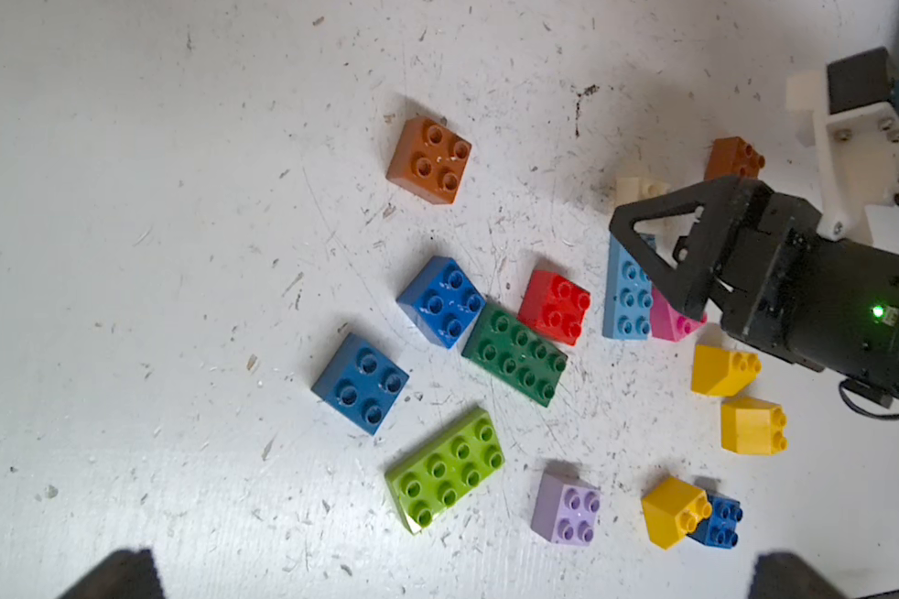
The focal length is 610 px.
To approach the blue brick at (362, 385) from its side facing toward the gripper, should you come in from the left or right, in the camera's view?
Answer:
Right
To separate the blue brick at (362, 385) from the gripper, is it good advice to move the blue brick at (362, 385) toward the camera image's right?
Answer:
No
